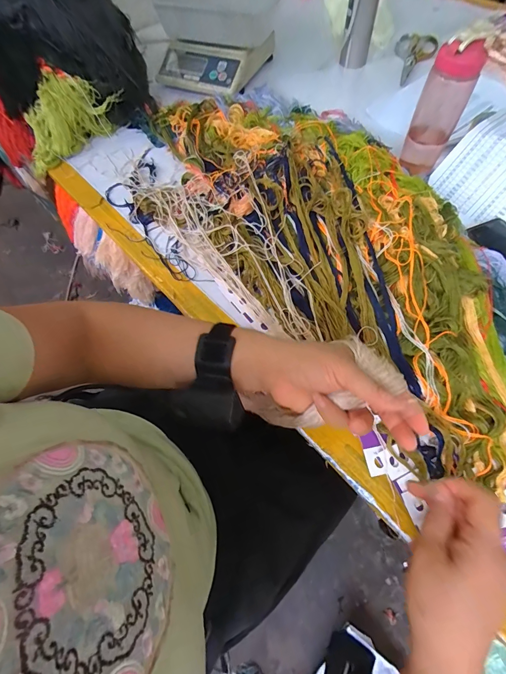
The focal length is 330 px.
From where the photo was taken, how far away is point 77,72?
627 mm

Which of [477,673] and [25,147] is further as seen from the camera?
[25,147]

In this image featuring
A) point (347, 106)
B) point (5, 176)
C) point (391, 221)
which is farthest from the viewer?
point (5, 176)

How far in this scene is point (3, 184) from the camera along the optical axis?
1589 mm

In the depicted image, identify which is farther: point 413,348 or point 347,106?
point 347,106

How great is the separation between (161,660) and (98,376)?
22.5 cm

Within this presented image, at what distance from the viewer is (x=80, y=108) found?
24.98 inches

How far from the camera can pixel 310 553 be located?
0.477m

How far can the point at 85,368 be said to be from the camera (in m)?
0.319

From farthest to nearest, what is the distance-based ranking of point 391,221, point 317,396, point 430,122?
1. point 430,122
2. point 391,221
3. point 317,396

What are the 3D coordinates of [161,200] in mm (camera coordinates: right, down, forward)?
(-156, -232, 559)

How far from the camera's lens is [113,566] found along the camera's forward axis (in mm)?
206

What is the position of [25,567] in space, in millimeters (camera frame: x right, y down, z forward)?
(-111, 112, 160)

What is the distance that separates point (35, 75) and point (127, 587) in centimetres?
81.5

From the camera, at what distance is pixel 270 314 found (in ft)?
1.520

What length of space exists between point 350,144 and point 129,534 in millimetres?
575

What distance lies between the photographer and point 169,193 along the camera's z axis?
0.567 m

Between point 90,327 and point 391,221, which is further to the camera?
point 391,221

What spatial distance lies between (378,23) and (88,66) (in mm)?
683

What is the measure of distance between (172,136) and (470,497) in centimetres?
72.7

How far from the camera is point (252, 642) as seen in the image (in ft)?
2.688

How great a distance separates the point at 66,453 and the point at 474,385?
0.418 m

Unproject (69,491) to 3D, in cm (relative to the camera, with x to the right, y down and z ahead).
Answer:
(-11.2, 9.4, 20.1)
